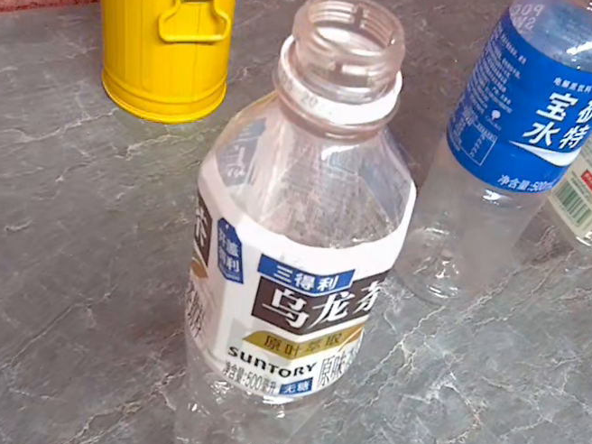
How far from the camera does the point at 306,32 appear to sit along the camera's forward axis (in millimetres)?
147

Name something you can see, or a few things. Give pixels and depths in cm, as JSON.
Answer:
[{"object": "white-labelled bottle", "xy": [299, 245], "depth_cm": 15.8}]

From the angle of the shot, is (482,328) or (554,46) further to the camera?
(482,328)

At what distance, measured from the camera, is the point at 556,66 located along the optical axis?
10.58 inches

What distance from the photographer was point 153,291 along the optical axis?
343 millimetres

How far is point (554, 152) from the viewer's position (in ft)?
0.96

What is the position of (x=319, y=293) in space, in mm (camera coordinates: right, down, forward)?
(6, 19, 166)

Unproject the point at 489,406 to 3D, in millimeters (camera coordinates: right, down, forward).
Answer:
(109, 98, 340)

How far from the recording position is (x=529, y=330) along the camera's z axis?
0.38 meters

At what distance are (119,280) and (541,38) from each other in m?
0.24

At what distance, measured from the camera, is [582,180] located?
0.37 metres

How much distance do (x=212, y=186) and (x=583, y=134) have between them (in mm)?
202

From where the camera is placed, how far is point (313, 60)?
0.15 m

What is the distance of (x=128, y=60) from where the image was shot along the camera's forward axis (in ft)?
1.34

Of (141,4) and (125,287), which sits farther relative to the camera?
(141,4)

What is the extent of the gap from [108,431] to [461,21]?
0.51 metres

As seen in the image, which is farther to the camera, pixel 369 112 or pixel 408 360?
pixel 408 360

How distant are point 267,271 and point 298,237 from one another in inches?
0.53
